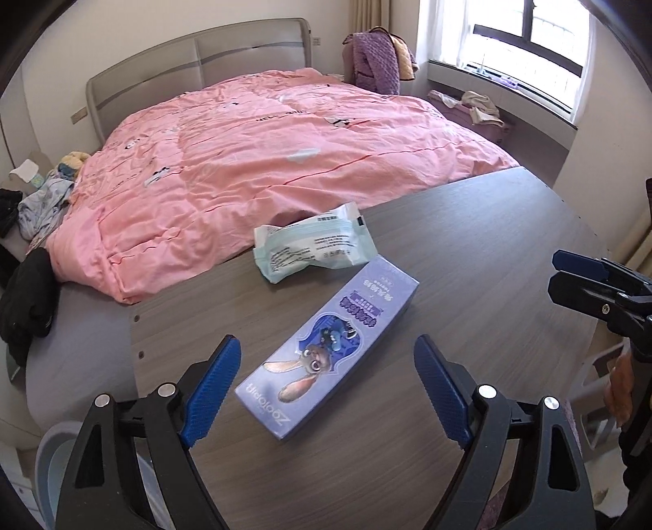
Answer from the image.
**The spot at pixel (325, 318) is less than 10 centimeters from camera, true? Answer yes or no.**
No.

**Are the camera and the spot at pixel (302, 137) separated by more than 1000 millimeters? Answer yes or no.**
No.

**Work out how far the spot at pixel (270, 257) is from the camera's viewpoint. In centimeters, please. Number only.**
22.2

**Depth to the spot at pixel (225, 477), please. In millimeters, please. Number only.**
125

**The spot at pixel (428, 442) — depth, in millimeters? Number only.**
142

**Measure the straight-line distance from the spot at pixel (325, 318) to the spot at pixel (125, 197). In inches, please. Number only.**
27.3

